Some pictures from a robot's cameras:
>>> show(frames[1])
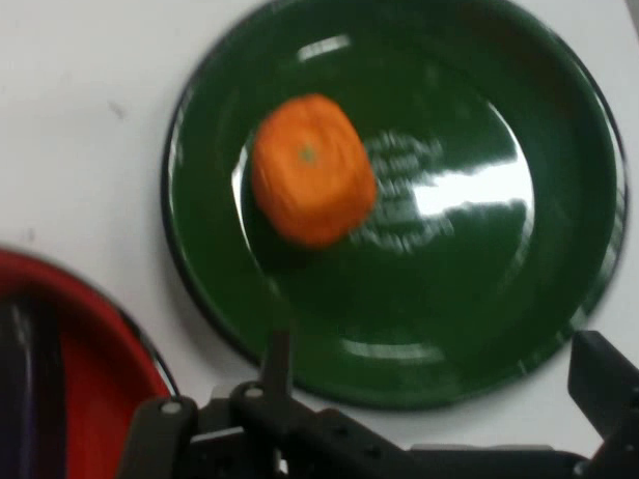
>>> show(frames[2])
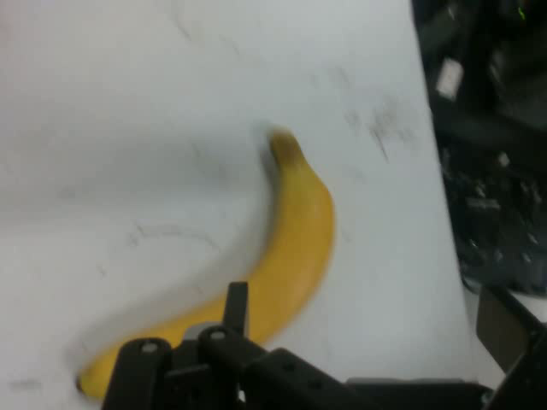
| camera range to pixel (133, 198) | 0.33 m. |
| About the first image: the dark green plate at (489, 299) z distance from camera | 0.31 m. |
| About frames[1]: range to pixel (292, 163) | 0.29 m. |
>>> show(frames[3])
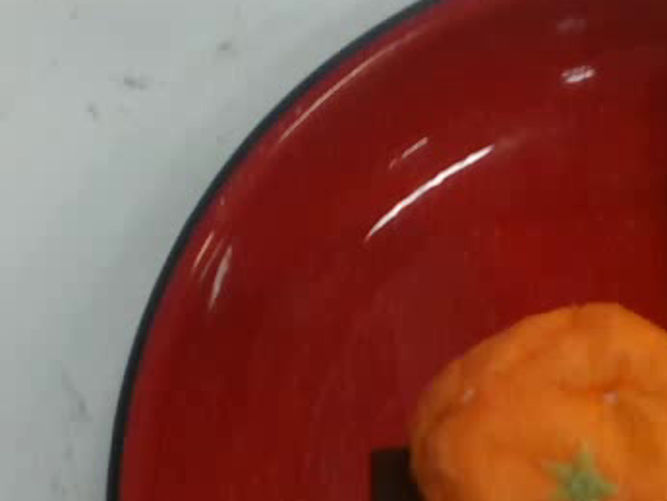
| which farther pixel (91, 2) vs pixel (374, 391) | Pixel (91, 2). |
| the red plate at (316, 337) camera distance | 0.28 m. |
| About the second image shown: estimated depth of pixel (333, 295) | 0.34 m. |
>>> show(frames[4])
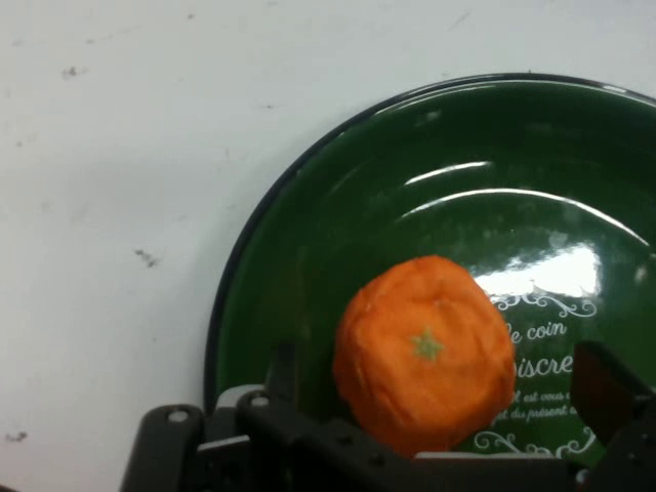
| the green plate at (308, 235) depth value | 0.24 m. |
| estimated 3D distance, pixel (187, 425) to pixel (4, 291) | 0.17 m. |
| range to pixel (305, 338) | 0.23 m. |
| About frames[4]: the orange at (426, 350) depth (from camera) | 0.19 m. |
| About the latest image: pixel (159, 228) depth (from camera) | 0.26 m. |
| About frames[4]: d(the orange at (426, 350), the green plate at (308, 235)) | 0.07 m. |
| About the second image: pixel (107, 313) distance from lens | 0.32 m. |
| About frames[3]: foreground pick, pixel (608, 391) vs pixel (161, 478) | Pixel (608, 391). |
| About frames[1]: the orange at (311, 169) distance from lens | 0.28 m. |
